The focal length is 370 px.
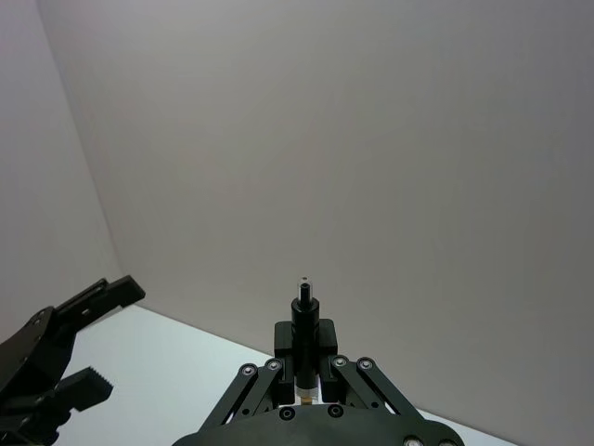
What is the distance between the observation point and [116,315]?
0.873 meters

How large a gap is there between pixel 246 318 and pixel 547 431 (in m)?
0.455

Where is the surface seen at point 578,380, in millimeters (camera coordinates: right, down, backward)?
(263, 145, -335)

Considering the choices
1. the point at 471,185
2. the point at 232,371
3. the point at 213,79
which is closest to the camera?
the point at 471,185

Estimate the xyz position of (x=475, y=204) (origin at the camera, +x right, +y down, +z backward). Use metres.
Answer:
(0.168, -0.017, -0.337)

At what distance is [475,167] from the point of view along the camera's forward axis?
1.068ft

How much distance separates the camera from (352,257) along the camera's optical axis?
458mm

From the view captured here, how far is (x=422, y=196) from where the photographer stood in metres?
0.368

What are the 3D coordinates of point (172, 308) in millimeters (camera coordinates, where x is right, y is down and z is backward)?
(-283, 197, -848)

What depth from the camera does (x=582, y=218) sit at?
28.7 centimetres

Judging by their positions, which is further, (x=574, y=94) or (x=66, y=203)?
(x=66, y=203)

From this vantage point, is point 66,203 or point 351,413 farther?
point 66,203

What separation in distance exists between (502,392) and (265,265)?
13.61 inches

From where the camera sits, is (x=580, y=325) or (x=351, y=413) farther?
(x=580, y=325)

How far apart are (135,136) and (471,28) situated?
1.897ft

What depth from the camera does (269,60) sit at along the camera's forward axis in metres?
0.435

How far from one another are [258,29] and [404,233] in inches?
11.50

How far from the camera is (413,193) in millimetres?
373

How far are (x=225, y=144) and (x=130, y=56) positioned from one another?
9.45 inches

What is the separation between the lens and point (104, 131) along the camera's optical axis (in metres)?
0.742

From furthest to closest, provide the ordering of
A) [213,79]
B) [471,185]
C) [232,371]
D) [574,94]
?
[232,371] → [213,79] → [471,185] → [574,94]

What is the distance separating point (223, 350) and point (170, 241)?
24.1 centimetres

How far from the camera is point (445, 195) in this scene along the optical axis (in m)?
0.353
